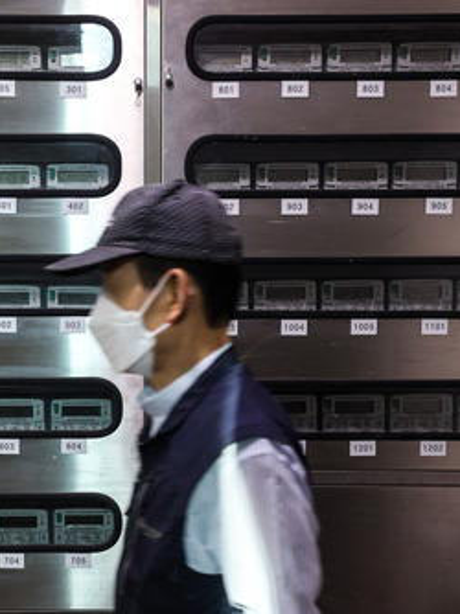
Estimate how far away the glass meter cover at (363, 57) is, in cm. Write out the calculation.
Opposite edges: (326, 57), (392, 57)
Actual span ≈ 18.0 cm
Apparent span = 392 - 326 = 66 px
Focal length ≈ 770 px
Distance = focal length × actual span / apparent span = 770 × 18.0 / 66 = 210.0 cm
